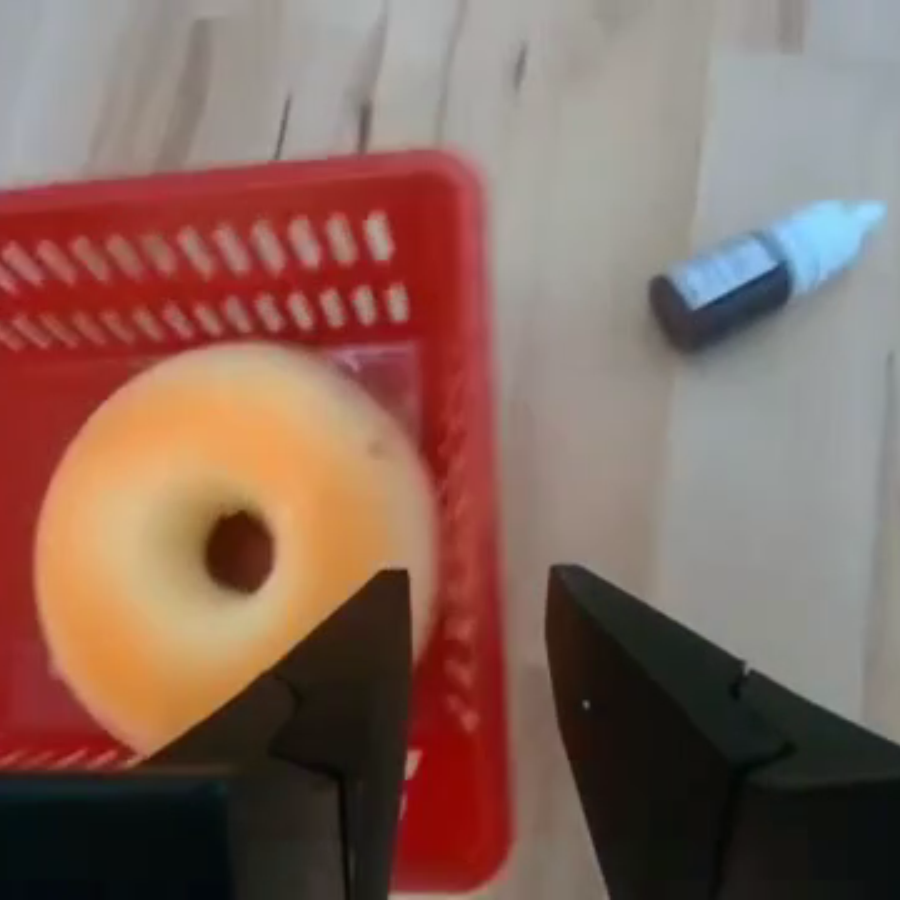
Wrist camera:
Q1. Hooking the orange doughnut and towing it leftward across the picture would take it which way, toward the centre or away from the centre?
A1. away from the centre

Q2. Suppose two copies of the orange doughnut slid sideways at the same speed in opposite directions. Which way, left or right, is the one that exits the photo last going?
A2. right

